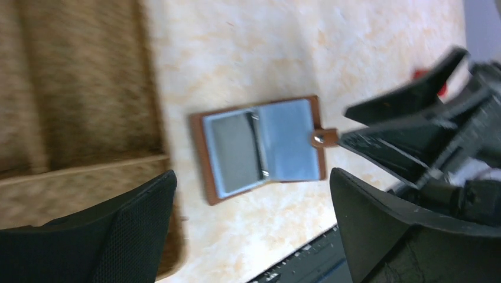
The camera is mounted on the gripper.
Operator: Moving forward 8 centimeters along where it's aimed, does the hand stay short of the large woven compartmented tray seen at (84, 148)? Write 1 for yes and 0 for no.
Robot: 0
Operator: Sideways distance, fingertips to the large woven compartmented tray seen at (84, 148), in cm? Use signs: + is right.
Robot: -15.4
